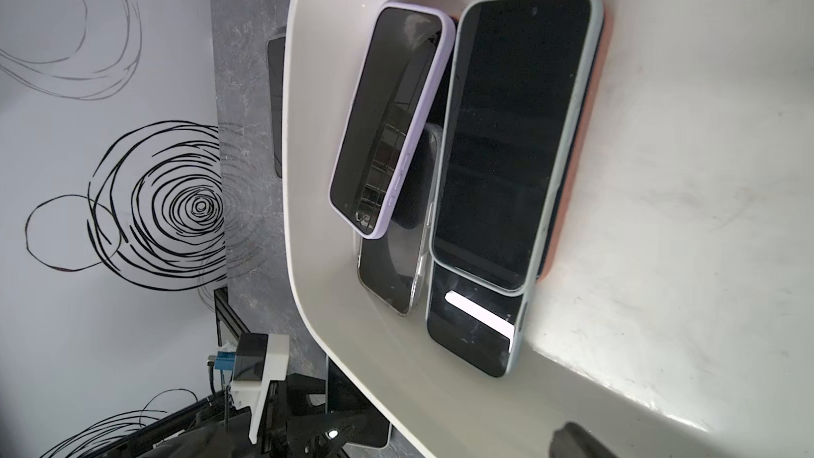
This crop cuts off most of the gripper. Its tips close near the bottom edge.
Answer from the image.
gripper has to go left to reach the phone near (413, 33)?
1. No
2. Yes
1. No
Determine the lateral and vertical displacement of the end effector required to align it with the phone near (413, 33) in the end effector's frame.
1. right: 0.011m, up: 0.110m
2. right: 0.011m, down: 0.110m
1. right: 0.011m, up: 0.110m
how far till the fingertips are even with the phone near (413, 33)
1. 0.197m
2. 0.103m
1. 0.197m
